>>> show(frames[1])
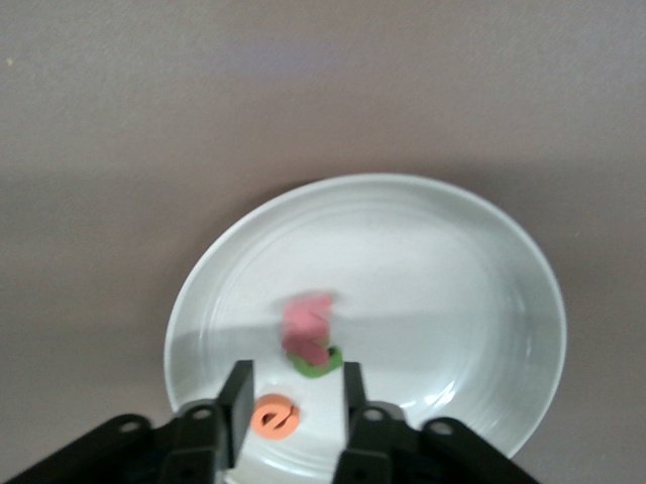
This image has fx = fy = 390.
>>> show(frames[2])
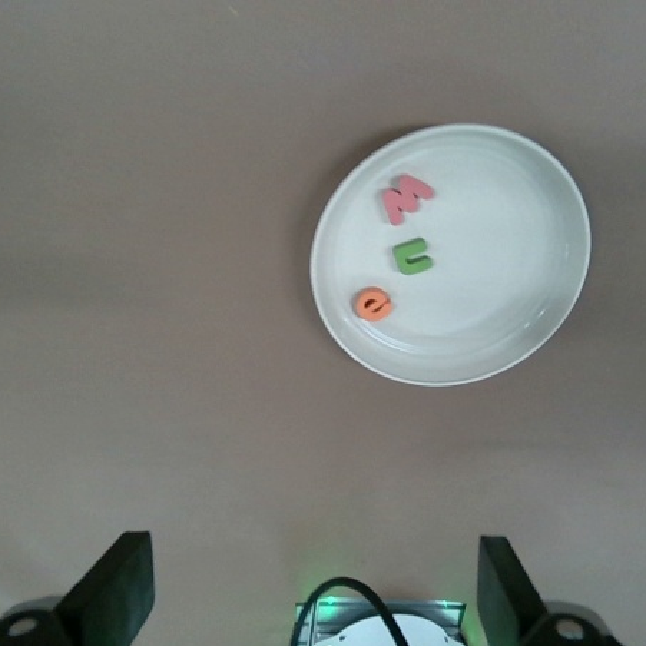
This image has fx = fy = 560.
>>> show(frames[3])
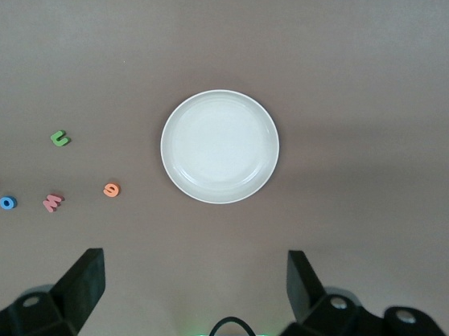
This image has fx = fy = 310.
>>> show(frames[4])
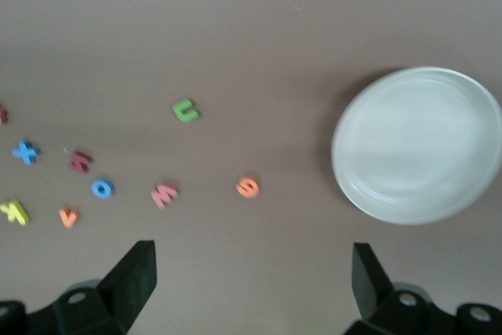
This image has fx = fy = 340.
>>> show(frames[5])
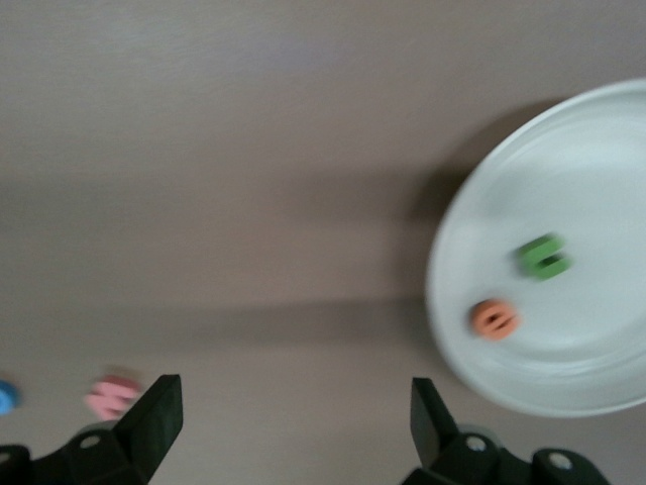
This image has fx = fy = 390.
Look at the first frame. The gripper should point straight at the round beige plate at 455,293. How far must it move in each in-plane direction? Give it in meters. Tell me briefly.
Approximately 0.078 m right and 0.029 m up.
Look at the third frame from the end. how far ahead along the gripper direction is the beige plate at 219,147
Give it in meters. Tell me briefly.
0.383 m or so.
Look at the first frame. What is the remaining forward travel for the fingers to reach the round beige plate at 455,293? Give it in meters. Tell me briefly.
The round beige plate at 455,293 is 0.042 m ahead.
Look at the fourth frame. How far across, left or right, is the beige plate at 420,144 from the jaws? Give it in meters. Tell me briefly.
0.186 m right, roughly.
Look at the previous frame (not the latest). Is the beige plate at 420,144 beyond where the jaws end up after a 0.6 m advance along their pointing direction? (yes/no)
No
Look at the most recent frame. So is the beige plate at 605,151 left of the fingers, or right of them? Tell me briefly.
Hmm, right.
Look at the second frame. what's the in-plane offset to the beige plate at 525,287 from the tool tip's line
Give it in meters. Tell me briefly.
Jog 0.141 m right and 0.074 m up.
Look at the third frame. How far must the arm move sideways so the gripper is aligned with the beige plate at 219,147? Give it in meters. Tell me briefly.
Should be 0.014 m right.
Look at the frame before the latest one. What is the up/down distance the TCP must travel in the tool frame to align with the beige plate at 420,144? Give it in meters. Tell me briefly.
Estimate: 0.011 m up.
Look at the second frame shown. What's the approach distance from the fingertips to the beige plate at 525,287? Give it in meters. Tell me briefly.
The beige plate at 525,287: 0.267 m.
